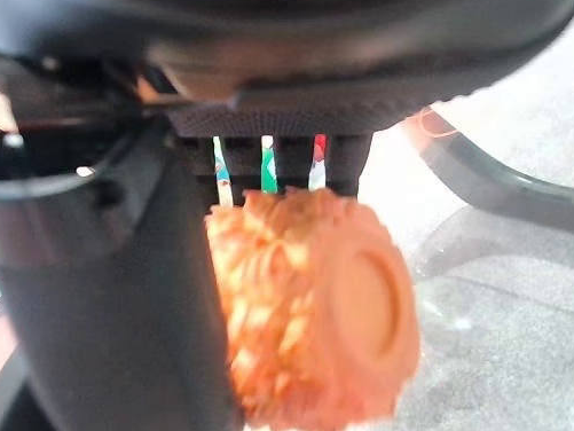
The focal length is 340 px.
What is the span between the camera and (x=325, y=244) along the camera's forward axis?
0.093 m

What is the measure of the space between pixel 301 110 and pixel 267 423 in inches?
3.02

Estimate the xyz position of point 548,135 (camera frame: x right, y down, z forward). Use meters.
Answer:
(0.472, -0.143, 0.681)

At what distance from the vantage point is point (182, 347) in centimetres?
5.9

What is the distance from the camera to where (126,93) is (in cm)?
5.2

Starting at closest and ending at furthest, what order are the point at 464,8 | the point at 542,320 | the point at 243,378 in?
the point at 464,8 → the point at 243,378 → the point at 542,320

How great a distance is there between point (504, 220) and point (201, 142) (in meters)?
0.686

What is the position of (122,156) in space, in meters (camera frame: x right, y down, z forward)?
(-0.023, -0.008, 0.047)

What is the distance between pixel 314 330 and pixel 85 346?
2.14 inches

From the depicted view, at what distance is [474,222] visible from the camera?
69.2 cm

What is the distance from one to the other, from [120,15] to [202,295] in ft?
0.144

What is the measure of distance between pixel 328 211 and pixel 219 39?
0.059 m

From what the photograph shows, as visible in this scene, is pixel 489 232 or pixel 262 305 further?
pixel 489 232

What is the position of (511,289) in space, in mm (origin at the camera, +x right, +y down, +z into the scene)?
(344, 115, 561)

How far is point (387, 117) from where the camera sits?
71 mm

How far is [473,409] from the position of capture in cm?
48.8

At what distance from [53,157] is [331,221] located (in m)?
0.068

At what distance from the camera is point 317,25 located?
4.9cm

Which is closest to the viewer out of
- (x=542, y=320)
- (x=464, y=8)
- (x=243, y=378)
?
(x=464, y=8)

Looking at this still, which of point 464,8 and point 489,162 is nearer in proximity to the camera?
point 464,8

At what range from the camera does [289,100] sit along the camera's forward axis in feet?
0.194

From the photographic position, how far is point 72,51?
0.154 feet

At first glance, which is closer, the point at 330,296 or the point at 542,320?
the point at 330,296
